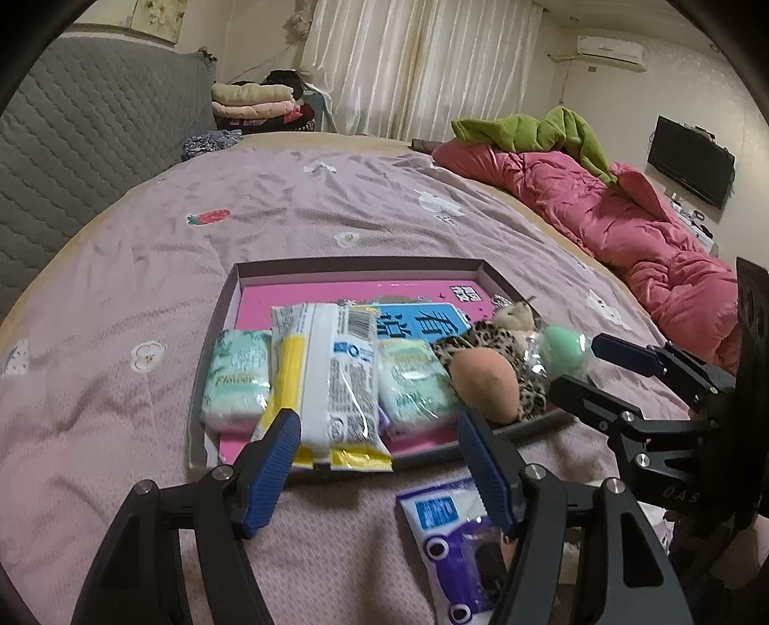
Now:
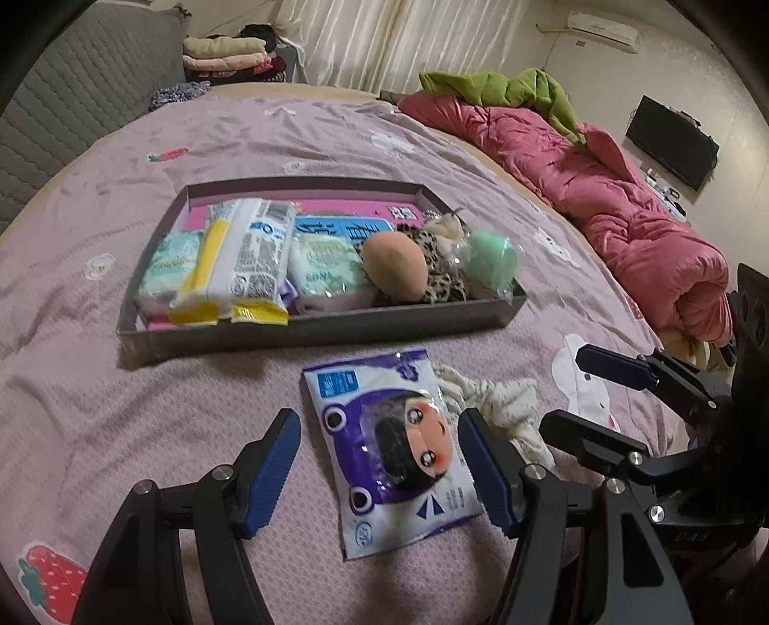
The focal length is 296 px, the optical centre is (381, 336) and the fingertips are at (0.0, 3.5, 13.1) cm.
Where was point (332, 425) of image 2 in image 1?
[434, 554]
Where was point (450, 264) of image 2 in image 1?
[531, 369]
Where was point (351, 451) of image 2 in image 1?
[452, 576]
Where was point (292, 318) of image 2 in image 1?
[393, 457]
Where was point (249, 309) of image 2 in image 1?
[349, 455]
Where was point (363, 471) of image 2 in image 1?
[463, 591]
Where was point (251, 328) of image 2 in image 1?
[351, 473]
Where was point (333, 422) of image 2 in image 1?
[435, 551]
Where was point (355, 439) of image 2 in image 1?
[457, 565]
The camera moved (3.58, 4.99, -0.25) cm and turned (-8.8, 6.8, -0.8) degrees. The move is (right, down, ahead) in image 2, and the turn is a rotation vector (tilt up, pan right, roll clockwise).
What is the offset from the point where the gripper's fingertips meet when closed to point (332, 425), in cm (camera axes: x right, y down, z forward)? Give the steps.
Same point in image 1: (434, 554)
Lens distortion: too large to triangulate
Estimated depth ≈ 14.7 cm
Right of the camera ≈ -2.6 cm
Down from the camera ≈ 4.6 cm
Offset = (right, down, depth) − fingertips = (-2.6, 4.6, 14.7) − (0.0, 3.5, 13.1) = (-2.6, 1.1, 1.6) cm
Between the fingers? maybe
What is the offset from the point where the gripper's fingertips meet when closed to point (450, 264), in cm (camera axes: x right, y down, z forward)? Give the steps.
Same point in image 1: (531, 369)
Lens distortion: too large to triangulate
Estimated depth ≈ 22.4 cm
Right of the camera ≈ 5.4 cm
Down from the camera ≈ -5.6 cm
Offset = (right, down, depth) − fingertips = (5.4, -5.6, 22.4) − (0.0, 3.5, 13.1) = (5.4, -9.1, 9.3) cm
Between the fingers? no
